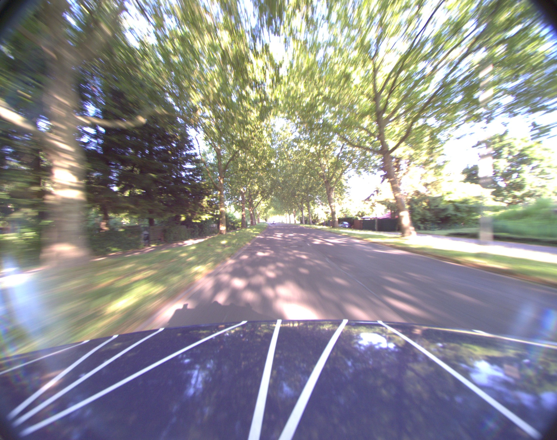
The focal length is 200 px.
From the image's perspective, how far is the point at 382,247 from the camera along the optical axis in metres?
10.4

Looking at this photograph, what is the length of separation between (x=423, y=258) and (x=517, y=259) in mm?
2835

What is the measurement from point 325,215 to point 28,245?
181 feet

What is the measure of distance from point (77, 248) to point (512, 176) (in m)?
47.3

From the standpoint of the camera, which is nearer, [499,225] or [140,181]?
[140,181]

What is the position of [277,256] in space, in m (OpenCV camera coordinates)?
(-0.09, 1.57, 9.02)

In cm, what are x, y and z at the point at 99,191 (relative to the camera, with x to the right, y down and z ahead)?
(-1079, -183, 1169)

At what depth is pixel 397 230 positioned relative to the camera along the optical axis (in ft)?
75.4

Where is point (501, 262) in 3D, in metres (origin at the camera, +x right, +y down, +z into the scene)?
(6.61, 1.20, 5.83)

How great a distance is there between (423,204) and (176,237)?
26.7 metres

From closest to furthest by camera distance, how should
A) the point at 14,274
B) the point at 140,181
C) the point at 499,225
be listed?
the point at 14,274 < the point at 140,181 < the point at 499,225

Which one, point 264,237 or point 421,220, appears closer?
point 264,237

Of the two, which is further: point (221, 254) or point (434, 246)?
point (434, 246)

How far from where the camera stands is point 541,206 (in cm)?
1549

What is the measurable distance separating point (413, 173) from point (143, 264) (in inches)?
985

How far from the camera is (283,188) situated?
38677 millimetres

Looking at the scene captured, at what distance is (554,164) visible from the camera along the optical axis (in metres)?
25.9

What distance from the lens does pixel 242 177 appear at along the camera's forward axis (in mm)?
24158

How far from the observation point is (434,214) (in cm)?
2145

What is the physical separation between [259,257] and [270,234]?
1345 centimetres

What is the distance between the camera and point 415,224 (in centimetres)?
2352

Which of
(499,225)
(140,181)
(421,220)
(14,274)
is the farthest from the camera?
(421,220)

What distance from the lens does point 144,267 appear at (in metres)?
5.87
